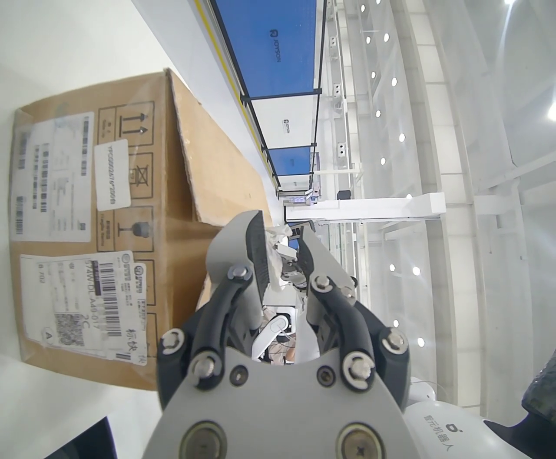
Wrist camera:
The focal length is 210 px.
The point at (x=461, y=383) is at a depth of 3.62 m.
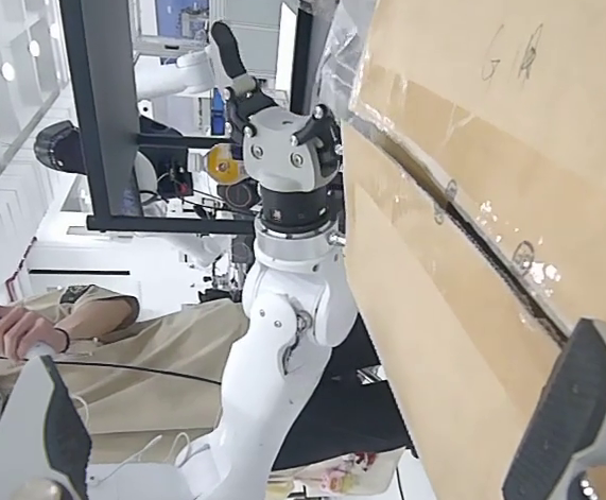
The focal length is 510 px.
The point at (x=153, y=399) is at a depth of 0.79 m.
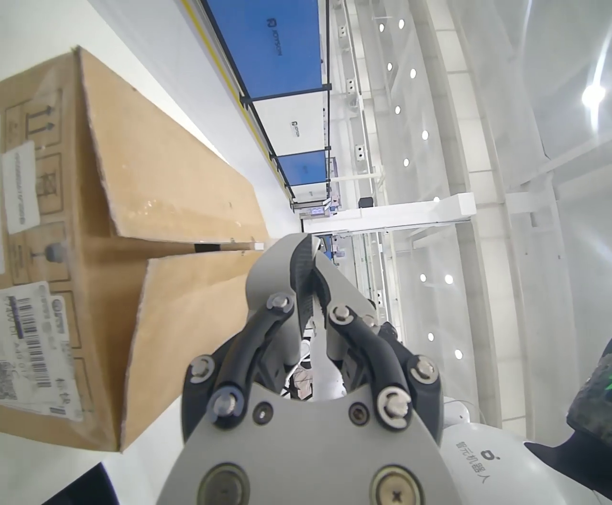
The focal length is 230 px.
The point at (x=270, y=41) is at a depth of 2.11 m.
